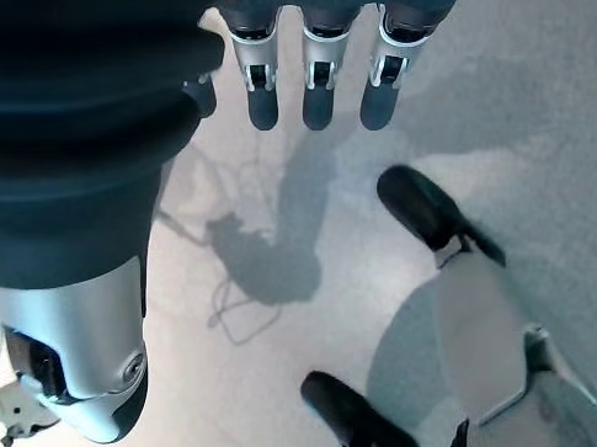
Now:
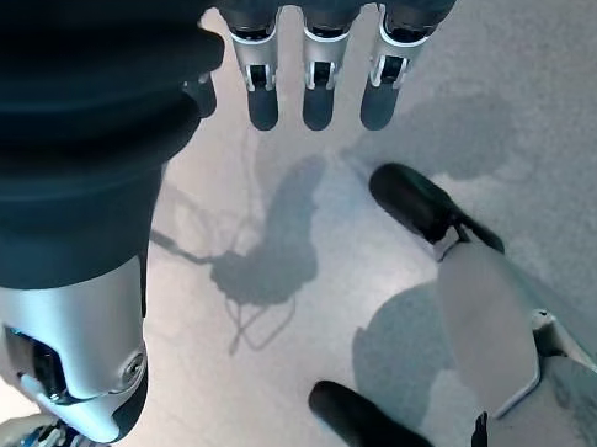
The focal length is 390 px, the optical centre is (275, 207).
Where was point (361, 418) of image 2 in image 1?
[350, 410]
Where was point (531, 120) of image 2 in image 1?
[548, 133]
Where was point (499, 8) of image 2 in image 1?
[527, 13]
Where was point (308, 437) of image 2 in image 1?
[298, 422]
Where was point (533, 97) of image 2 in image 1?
[553, 111]
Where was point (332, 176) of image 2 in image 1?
[341, 174]
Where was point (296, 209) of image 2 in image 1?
[302, 204]
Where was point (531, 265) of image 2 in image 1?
[532, 280]
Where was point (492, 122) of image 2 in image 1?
[508, 133]
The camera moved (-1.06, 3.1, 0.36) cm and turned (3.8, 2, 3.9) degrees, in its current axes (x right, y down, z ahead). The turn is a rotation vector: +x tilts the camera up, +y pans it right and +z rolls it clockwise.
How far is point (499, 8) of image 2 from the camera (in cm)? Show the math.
In image 1: (527, 13)
Lens distortion: small
With the camera's turn undone = (527, 13) rotated by (-3.8, -2, -3.9) degrees = (489, 33)
Parallax in y = 33 − 8 = 25 px
Pixels from centre = 33 − 207 = -174 px
Depth = (focal length × move down − pixels from centre × move ahead) / parallax = (390 × 3.1 − (-174) × 0.36) / 25 = (1209 − (-62.64)) / 25 = 1271.64 / 25 = 50.9 cm
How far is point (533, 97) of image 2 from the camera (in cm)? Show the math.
In image 1: (553, 111)
Lens distortion: small
With the camera's turn undone = (553, 111) rotated by (-3.8, -2, -3.9) degrees = (523, 122)
Parallax in y = 122 − 97 = 25 px
Pixels from centre = 122 − 207 = -85 px
Depth = (focal length × move down − pixels from centre × move ahead) / parallax = (390 × 3.1 − (-85) × 0.36) / 25 = (1209 − (-30.6)) / 25 = 1239.6 / 25 = 49.6 cm
